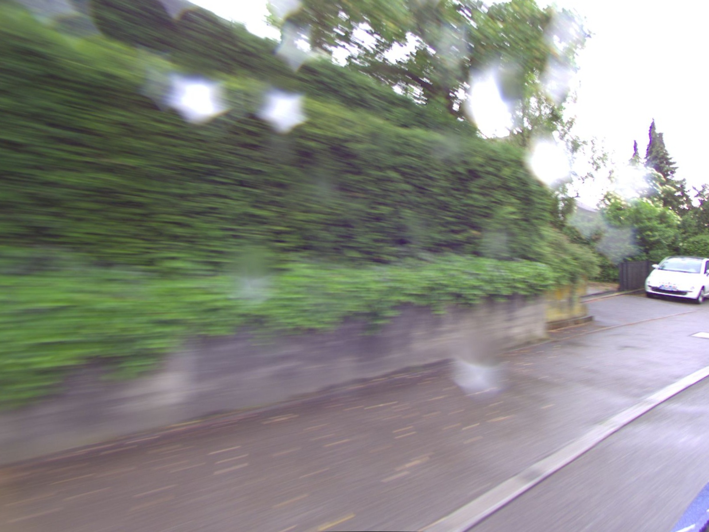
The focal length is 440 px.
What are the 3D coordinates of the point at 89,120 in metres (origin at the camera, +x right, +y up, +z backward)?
(-2.18, 1.15, -3.71)

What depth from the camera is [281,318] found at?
14.4 ft

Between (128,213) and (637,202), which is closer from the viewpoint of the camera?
(128,213)

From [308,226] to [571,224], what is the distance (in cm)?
1732

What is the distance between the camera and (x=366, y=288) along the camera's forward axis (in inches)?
201

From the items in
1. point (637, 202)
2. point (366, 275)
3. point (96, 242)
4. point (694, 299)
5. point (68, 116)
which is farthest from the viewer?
point (637, 202)

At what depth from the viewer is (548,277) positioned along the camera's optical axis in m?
7.72

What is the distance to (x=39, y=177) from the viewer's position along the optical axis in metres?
3.67

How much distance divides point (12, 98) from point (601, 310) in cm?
1141

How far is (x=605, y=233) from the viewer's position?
59.6 feet

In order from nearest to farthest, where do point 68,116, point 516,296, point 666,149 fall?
point 68,116
point 516,296
point 666,149

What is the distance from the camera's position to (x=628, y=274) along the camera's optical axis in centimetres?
1529

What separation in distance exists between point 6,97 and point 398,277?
402 cm

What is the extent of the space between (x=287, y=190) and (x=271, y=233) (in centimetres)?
52

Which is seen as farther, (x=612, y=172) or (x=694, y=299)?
(x=612, y=172)

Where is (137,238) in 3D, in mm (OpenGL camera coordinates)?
(-2046, 246, -4234)

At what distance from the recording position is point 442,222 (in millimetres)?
7258

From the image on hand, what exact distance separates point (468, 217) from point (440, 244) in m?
0.76

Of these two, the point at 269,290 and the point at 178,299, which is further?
the point at 269,290

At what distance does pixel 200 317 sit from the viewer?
12.9 feet

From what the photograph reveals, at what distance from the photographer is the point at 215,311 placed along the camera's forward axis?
159 inches

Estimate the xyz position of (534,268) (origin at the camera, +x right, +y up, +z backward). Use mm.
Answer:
(3126, -38, -7527)

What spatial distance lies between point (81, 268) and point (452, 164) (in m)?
5.27
